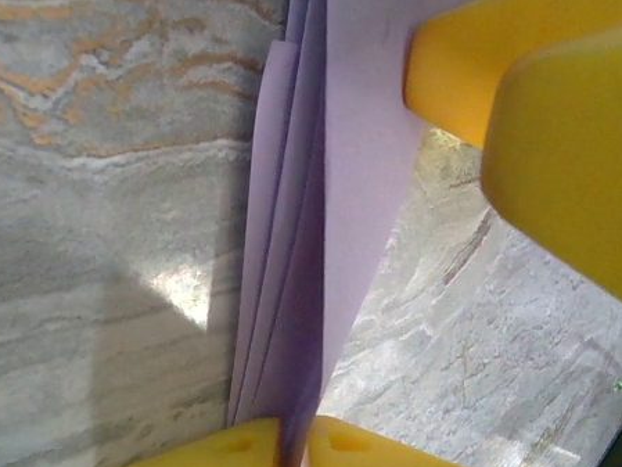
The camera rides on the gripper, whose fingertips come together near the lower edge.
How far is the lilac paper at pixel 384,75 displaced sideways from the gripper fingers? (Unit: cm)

About 1.6 cm right.

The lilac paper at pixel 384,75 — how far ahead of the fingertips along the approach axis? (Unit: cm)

The lilac paper at pixel 384,75 is 2.5 cm ahead.

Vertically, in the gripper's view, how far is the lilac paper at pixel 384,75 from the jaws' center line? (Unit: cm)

Should be 5.8 cm up.

